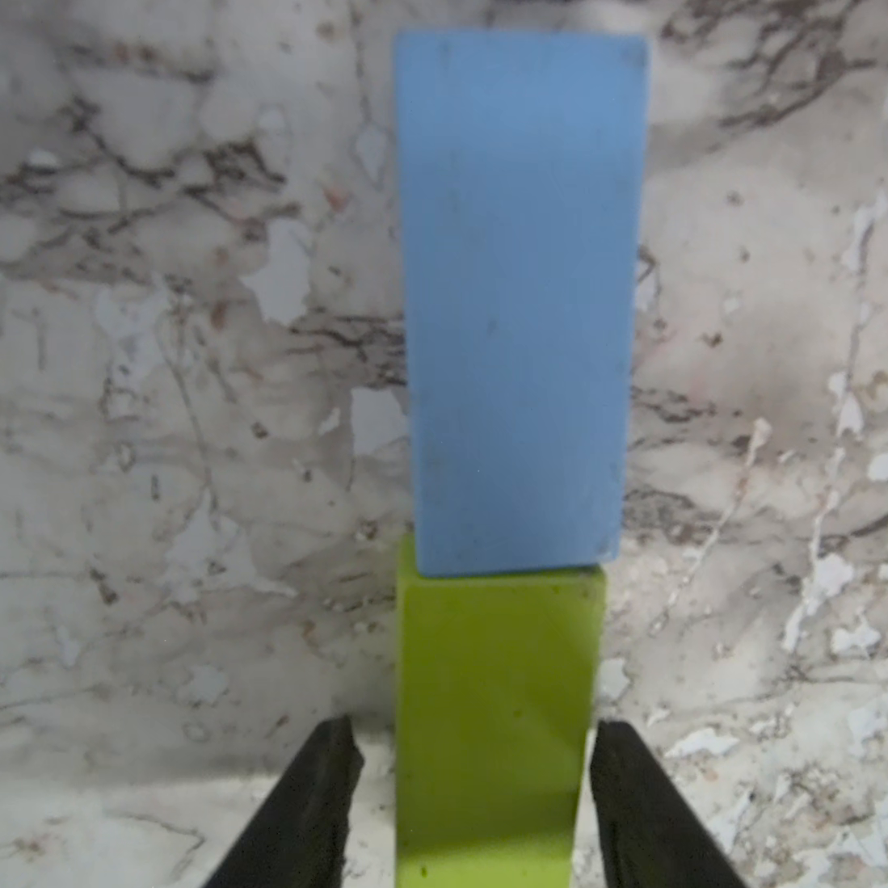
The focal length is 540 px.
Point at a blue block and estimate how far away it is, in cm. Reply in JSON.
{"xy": [511, 401], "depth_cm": 6.8}
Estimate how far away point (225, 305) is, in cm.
7.6
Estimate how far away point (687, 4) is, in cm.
7.3
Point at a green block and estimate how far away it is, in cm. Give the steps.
Position in the image: (500, 637)
Edge pixels: (397, 723), (589, 724)
Size in pixels = sqrt((589 - 397)^2 + (724 - 723)^2) = 192 px
Actual size ≈ 2.8 cm
Depth = focal length * actual size / size in pixels = 540 * 2.8 / 192 = 7.9 cm
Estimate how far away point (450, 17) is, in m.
0.07
